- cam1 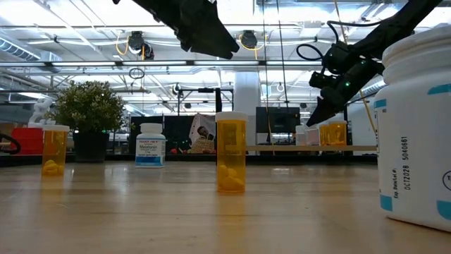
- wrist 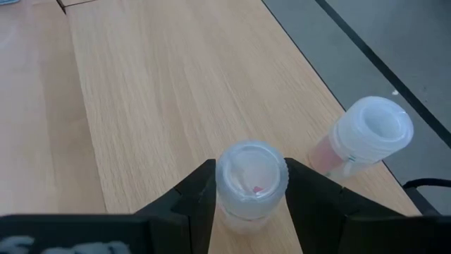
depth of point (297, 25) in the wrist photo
~1.545 meters.

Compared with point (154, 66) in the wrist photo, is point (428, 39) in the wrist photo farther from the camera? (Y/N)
Y.

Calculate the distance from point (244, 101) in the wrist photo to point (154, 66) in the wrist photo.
~0.086 meters.

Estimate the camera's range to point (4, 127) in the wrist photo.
~0.219 meters.

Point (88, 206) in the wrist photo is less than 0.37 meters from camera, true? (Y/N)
Y.

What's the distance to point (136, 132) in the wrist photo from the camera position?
~0.174 meters.

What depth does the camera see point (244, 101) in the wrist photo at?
~0.190 meters.

